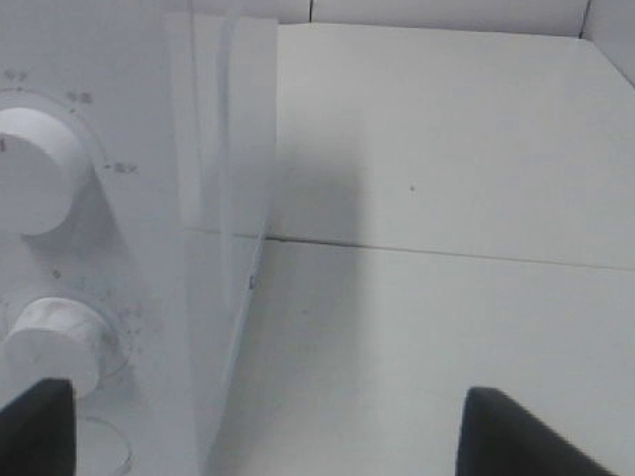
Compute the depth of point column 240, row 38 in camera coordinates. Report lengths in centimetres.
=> 33 cm
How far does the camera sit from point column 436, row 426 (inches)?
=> 14 in
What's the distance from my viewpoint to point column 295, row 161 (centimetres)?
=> 62 cm
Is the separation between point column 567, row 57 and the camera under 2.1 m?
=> Yes
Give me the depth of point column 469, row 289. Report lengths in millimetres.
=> 469 mm
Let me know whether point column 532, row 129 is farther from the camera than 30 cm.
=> Yes
